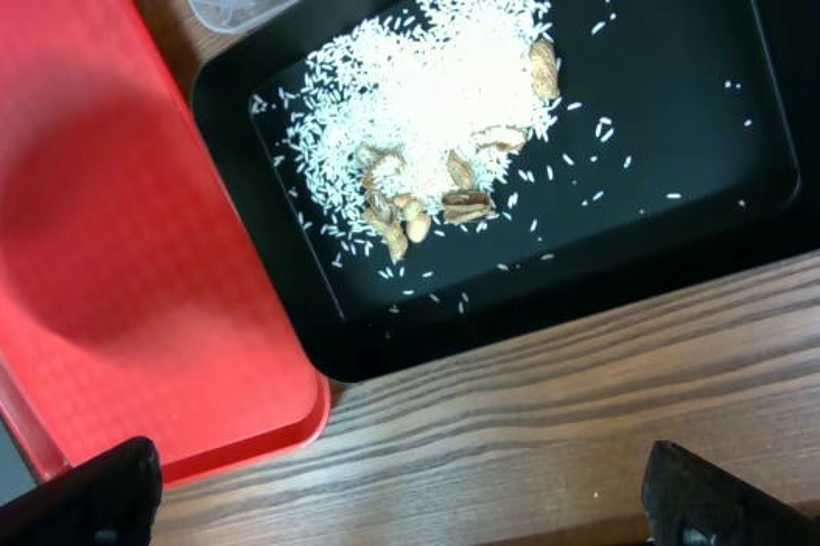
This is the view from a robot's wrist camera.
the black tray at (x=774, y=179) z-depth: 23.3 cm
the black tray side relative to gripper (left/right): Right
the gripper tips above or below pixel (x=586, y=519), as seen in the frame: Above
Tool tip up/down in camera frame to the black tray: Up
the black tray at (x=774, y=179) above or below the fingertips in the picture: Above
